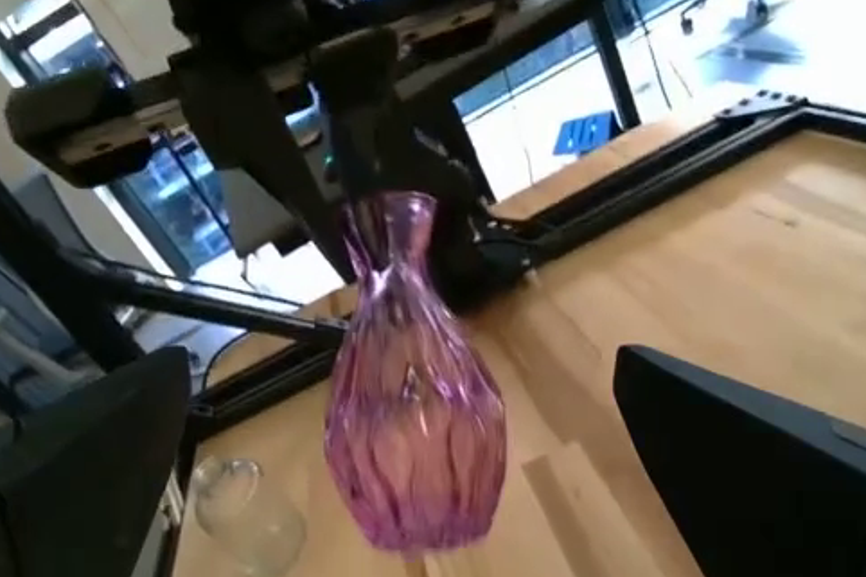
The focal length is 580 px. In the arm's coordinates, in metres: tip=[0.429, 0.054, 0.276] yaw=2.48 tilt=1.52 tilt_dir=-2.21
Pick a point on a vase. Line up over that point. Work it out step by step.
Vase: at (406, 414)
Going straight down, the gripper lands: below the picture
Gap right in the picture ≈ -0.019 m
Gap up in the picture ≈ 0.046 m
Picture right, in the arm's axes = (cos(yaw), sin(yaw)) = (cos(2.48), sin(2.48)) = (-0.789, 0.614)
Picture up, in the arm's axes = (-sin(yaw), cos(yaw)) = (-0.614, -0.789)
Move = gap right × picture right + gap up × picture up = -0.019 × (-0.789, 0.614) + 0.046 × (-0.614, -0.789) = (-0.013, -0.048) m
Goal = tip + move = (0.429, 0.054) + (-0.013, -0.048) = (0.416, 0.006) m
Length of the move = √((-0.013)² + (-0.048)²) = 0.050 m
Lined up before moving (within 0.02 m)? 0.050 ≥ 0.02, so no
